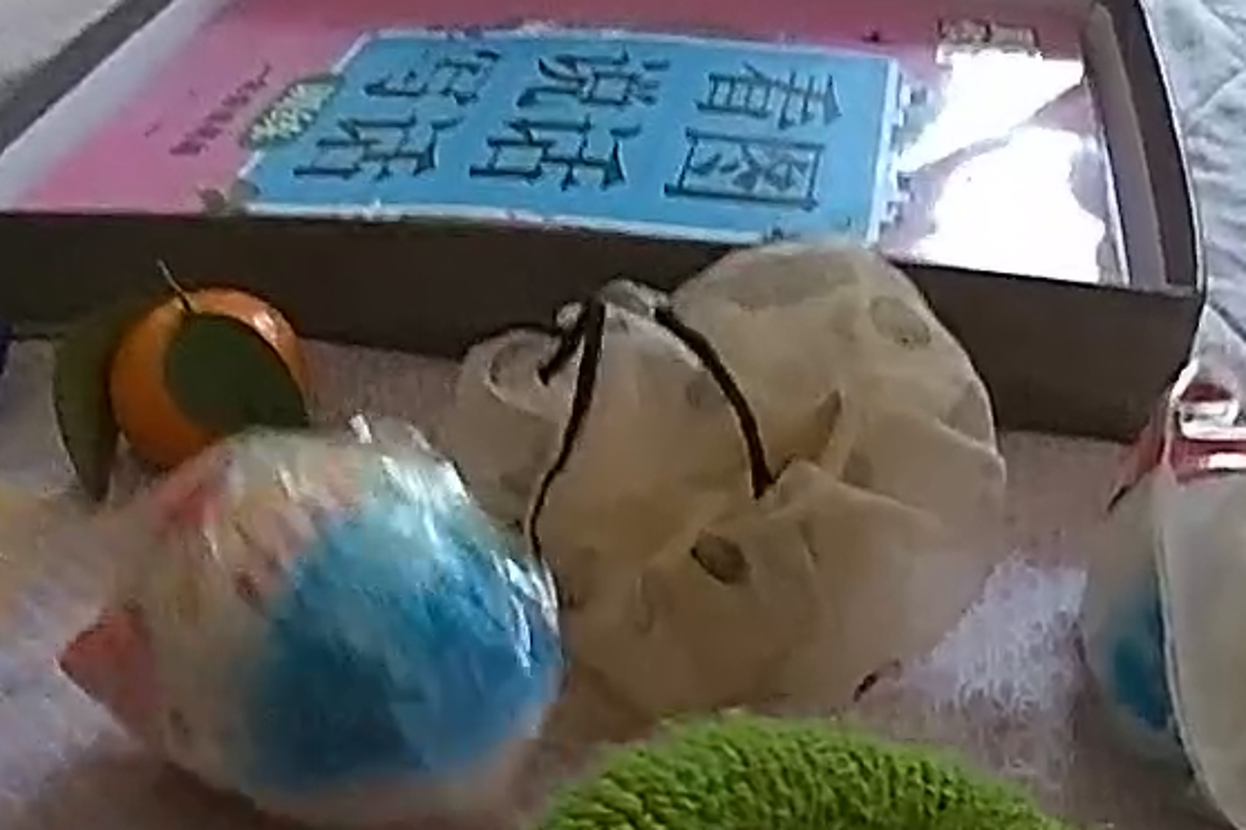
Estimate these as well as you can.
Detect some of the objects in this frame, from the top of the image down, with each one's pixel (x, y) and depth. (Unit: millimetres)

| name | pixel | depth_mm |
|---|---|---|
| orange fruit | [159, 417] | 246 |
| cream mesh bag | [777, 479] | 196 |
| blue white wrapped ball | [323, 629] | 155 |

